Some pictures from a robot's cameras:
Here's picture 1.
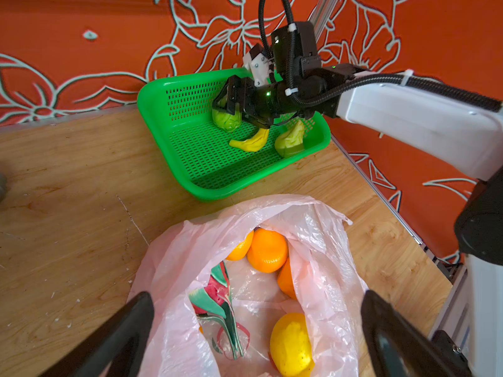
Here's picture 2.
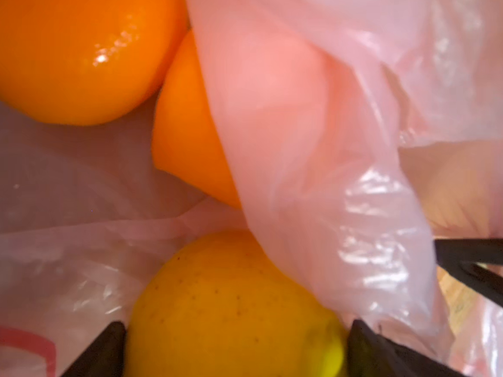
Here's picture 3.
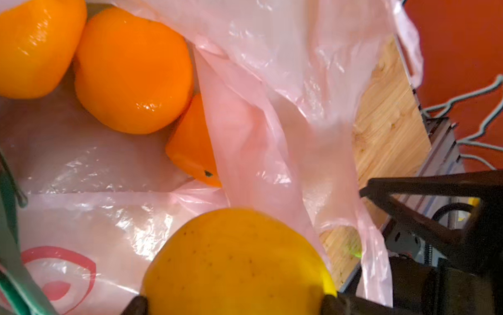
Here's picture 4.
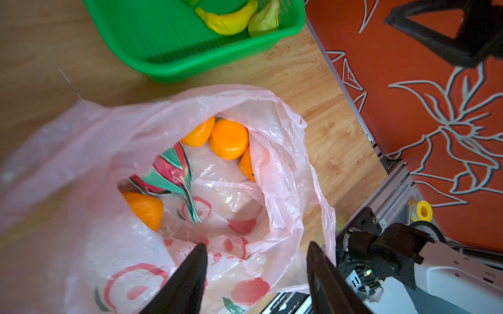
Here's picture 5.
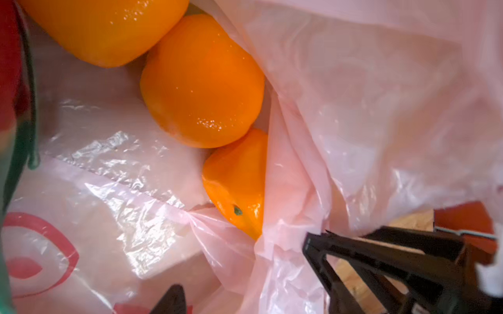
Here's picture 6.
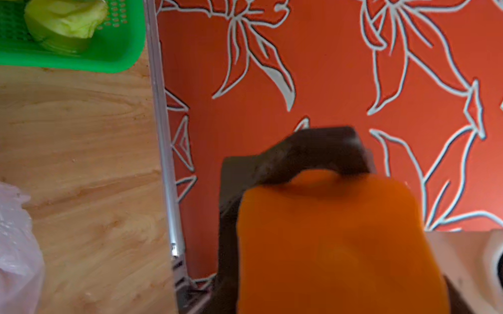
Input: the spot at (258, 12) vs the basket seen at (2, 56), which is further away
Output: The spot at (258, 12)
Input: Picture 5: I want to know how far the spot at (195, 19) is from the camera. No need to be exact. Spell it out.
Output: Fourteen centimetres
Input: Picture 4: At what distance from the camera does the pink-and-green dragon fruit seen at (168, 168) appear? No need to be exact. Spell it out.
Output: Twenty-five centimetres
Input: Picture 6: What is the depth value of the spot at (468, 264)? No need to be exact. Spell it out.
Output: Thirteen centimetres
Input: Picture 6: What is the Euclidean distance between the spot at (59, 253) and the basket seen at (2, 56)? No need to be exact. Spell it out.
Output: Twenty-six centimetres
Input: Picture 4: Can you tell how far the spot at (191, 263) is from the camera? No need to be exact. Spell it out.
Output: Eight centimetres
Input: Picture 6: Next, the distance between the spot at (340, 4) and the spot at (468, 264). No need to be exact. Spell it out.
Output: Fifty-three centimetres
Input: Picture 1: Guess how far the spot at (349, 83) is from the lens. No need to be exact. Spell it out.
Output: Twenty-seven centimetres
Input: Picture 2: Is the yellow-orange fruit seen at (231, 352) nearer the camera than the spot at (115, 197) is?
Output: Yes
